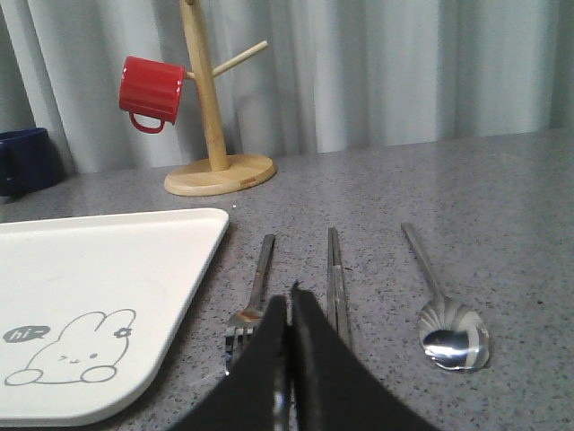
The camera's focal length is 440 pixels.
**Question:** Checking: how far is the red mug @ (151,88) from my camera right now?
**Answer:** 506mm

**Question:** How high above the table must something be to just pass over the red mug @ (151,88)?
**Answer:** 155mm

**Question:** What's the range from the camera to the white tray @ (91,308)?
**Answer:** 323mm

